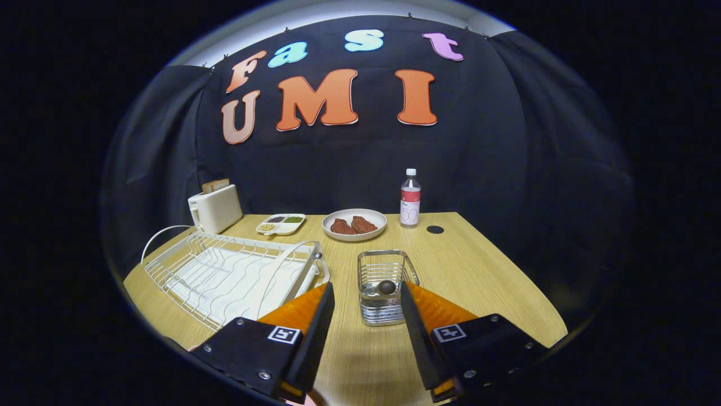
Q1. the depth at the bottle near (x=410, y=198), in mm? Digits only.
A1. 502

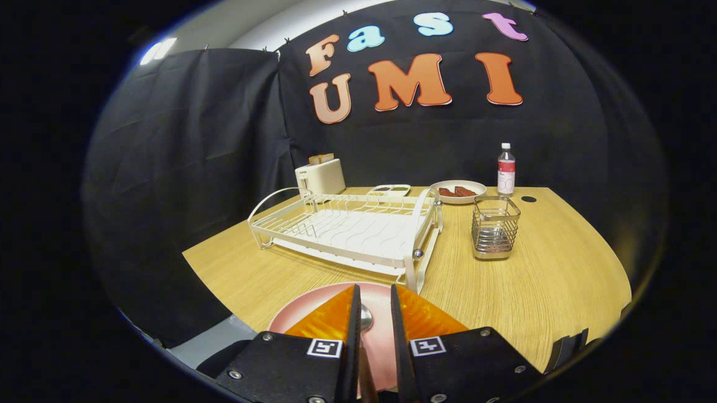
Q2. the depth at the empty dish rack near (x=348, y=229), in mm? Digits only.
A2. 471

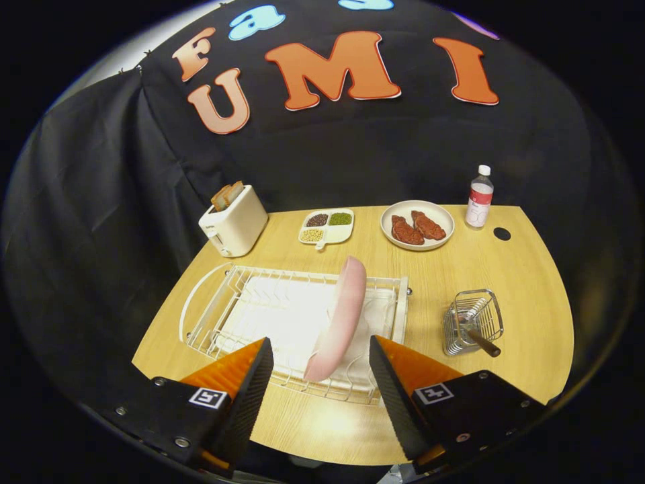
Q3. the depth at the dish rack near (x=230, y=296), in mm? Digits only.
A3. 477

